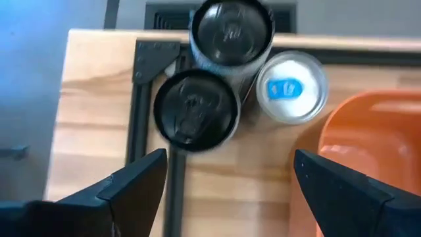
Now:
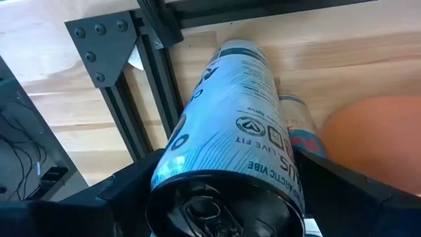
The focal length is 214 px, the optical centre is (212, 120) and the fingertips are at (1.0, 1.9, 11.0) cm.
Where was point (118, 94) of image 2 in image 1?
[145, 93]
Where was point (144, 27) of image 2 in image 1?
[185, 51]
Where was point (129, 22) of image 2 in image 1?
[178, 46]
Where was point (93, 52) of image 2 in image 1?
[144, 58]
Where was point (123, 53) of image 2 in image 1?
[165, 62]
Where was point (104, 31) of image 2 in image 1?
[159, 47]
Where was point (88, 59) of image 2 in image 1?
[139, 61]
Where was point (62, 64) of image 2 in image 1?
[111, 69]
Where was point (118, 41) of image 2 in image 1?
[165, 54]
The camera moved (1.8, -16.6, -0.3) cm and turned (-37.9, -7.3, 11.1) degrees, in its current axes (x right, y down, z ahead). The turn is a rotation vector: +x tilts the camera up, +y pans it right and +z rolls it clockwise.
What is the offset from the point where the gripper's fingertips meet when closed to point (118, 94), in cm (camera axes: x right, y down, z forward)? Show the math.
Same point in image 1: (145, 93)
Lens distortion: small
Corrected for the turn = (145, 93) rotated by (37.9, 7.3, -11.1) degrees = (134, -69)
Parallax in y = -69 − 94 = -163 px
Pixels from centre = -69 − 120 = -189 px
Depth = (focal length × move down − pixels from centre × move ahead) ÷ parallax = (214 × (-16.6) − (-189) × (-0.3)) ÷ (-163) = (-3552.4 − 56.7) ÷ (-163) = -3609.1 ÷ (-163) = 22.1 cm
Right of the camera = (x − centre x) × depth ÷ focal length = (118 − 212) × 22.1 ÷ 214 = -9.7 cm
Down from the camera = (y − centre y) × depth ÷ focal length = (94 − 120) × 22.1 ÷ 214 = -2.7 cm
From the fingertips = (right, down, depth) − fingertips = (-9.7, -2.7, 22.1) − (1.0, 1.9, 11.0) = (-10.7, -4.6, 11.1) cm
Would closing now pinch that exact spot? no
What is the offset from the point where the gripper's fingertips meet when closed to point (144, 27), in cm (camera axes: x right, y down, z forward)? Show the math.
Same point in image 1: (185, 51)
Lens distortion: small
Corrected for the turn = (185, 51) rotated by (37.9, 7.3, -11.1) degrees = (164, -178)
Parallax in y = -178 − 27 = -205 px
Pixels from centre = -178 − 120 = -298 px
Depth = (focal length × move down − pixels from centre × move ahead) ÷ parallax = (214 × (-16.6) − (-298) × (-0.3)) ÷ (-205) = (-3552.4 − 89.4) ÷ (-205) = -3641.8 ÷ (-205) = 17.8 cm
Right of the camera = (x − centre x) × depth ÷ focal length = (144 − 212) × 17.8 ÷ 214 = -5.7 cm
Down from the camera = (y − centre y) × depth ÷ focal length = (27 − 120) × 17.8 ÷ 214 = -7.7 cm
From the fingertips = (right, down, depth) − fingertips = (-5.7, -7.7, 17.8) − (1.0, 1.9, 11.0) = (-6.7, -9.6, 6.8) cm
Would closing now pinch that exact spot? no
